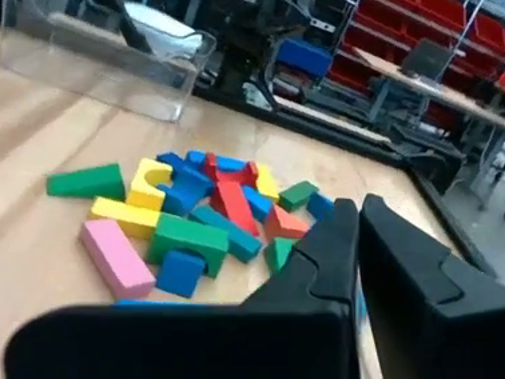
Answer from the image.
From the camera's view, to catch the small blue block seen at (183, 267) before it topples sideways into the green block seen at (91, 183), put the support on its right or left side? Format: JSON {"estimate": "left"}
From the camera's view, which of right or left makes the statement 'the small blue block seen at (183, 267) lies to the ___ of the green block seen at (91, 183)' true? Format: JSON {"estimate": "right"}
